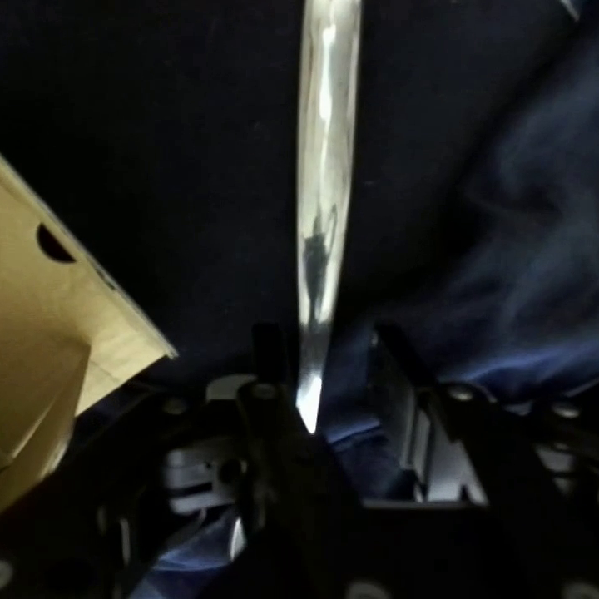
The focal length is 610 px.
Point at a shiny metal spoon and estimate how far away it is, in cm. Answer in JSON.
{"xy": [335, 127], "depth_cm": 16.0}
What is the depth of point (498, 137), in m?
0.165
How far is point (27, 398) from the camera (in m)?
0.179
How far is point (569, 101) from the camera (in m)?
0.167
